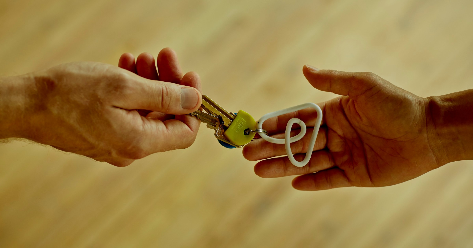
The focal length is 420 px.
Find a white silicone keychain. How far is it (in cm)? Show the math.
Pixel: (288, 131)
Edge pixels: (272, 112), (313, 149)
Apparent size = sqrt((313 - 272)^2 + (149 - 112)^2) = 55 px
Real size ≈ 5.2 cm
Depth = focal length * real size / apparent size = 420 * 5.2 / 55 = 39.7 cm
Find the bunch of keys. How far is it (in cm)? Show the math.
Pixel: (227, 124)
Edge pixels: (196, 110), (267, 133)
Apparent size = sqrt((267 - 196)^2 + (133 - 110)^2) = 75 px
Real size ≈ 7.2 cm
Depth = focal length * real size / apparent size = 420 * 7.2 / 75 = 40.3 cm
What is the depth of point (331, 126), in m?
0.454
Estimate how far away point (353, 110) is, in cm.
43.7
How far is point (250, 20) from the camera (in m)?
0.562
